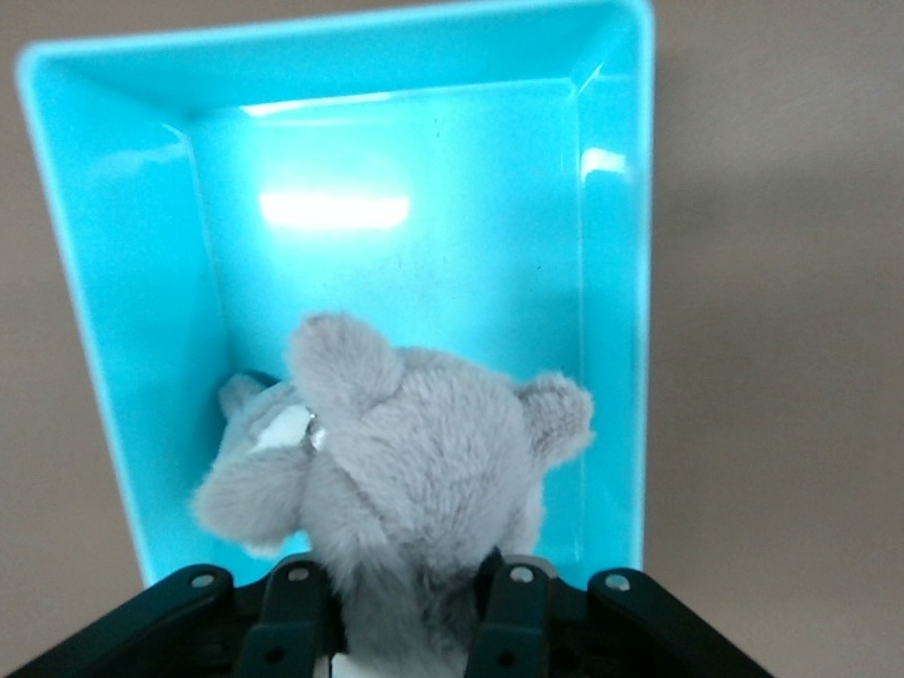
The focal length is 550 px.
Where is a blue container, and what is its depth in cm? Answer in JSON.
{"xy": [431, 170], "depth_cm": 30.8}
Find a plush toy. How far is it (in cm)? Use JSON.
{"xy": [413, 472], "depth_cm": 12.8}
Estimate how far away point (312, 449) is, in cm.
14.7
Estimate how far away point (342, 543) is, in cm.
12.5
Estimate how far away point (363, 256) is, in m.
0.323
